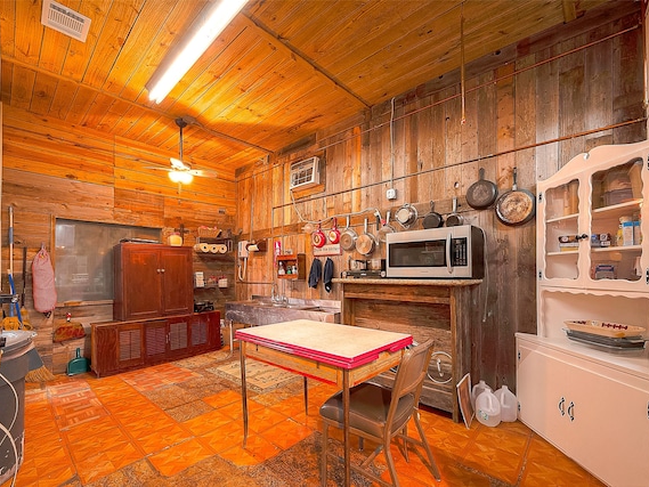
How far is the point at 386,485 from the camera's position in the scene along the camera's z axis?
183 centimetres

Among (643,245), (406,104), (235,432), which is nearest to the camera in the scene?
(643,245)

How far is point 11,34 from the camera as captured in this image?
8.99 ft

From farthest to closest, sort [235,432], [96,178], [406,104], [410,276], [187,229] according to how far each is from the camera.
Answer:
[187,229], [96,178], [406,104], [410,276], [235,432]

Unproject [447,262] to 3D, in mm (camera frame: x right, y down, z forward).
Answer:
(1138, 178, 2777)

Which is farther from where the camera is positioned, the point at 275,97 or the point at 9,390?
the point at 275,97

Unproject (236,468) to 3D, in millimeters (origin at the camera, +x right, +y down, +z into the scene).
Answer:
(-589, 1519, 2098)

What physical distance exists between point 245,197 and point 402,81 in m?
3.66

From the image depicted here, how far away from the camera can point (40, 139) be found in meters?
4.19

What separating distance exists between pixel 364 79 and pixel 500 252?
2.33 m

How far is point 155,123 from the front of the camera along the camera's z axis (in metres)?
4.42

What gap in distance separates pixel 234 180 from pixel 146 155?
159 centimetres

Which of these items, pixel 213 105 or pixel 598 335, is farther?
pixel 213 105

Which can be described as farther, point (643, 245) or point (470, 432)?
point (470, 432)

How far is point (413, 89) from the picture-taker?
357 cm

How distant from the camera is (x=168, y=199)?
211 inches

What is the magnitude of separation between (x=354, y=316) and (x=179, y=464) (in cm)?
213

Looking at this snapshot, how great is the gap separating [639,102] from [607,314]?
164cm

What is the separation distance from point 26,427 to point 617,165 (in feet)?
16.9

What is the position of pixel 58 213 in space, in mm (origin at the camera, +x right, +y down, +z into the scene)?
(-3592, -403, 4299)

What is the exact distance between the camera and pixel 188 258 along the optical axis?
4.97m

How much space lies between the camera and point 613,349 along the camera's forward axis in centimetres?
199

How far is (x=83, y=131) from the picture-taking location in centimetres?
454
